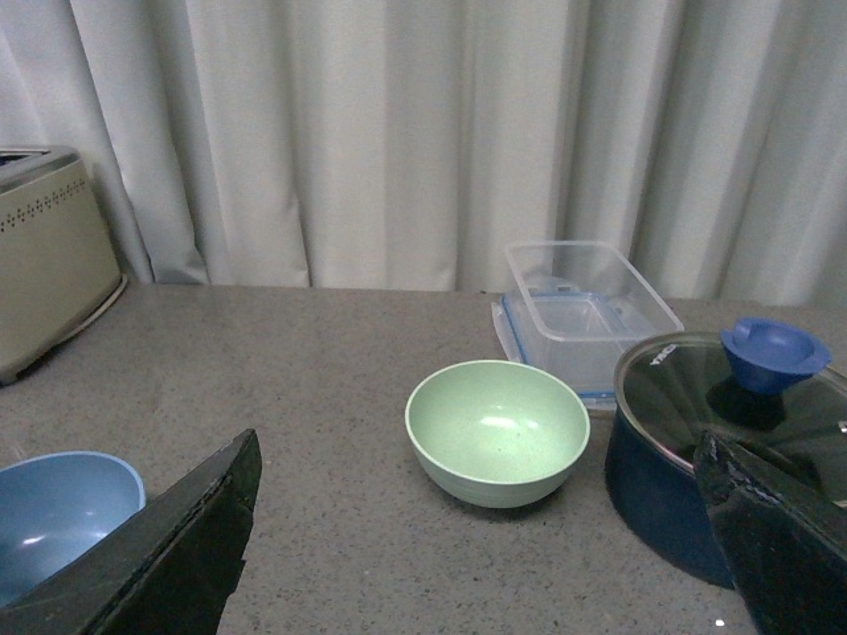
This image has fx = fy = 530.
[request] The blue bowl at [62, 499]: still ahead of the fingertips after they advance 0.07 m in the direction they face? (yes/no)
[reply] yes
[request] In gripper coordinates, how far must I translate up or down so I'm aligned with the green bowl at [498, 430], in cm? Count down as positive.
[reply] +23.4
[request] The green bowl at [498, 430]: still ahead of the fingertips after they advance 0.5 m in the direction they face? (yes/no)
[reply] no
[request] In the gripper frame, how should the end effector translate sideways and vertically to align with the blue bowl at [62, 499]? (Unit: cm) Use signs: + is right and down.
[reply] (-26.2, +22.0)
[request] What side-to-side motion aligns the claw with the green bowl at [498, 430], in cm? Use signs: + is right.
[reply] +5.4
